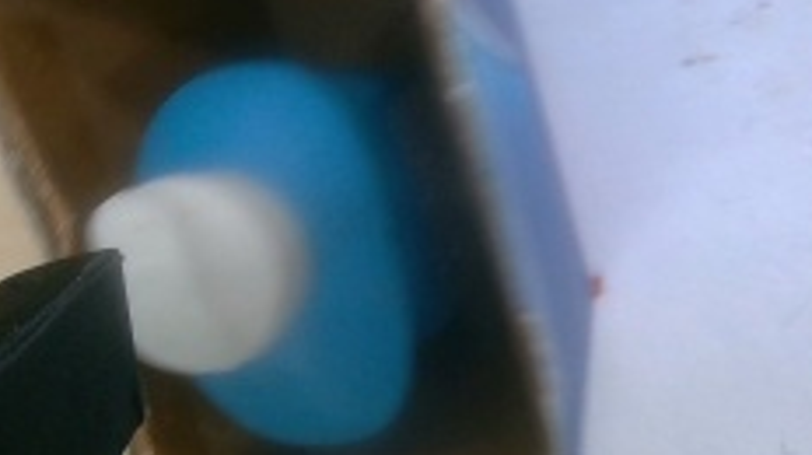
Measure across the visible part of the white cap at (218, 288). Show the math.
True size ≈ 3.2 cm
Edge pixels: (165, 178), (250, 354)
Size in the image = √((250 - 165)² + (354 - 178)²) = 195 px
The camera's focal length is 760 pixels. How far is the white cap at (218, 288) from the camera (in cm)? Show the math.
Depth = focal length · true size / size in the image = 760 · 3.2 / 195 = 12.5 cm
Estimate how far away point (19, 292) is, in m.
0.080
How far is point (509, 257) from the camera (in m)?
0.137
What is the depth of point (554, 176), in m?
0.293
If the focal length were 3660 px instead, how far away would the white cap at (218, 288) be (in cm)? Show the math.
Depth = focal length · true size / size in the image = 3660 · 3.2 / 195 = 60.1 cm
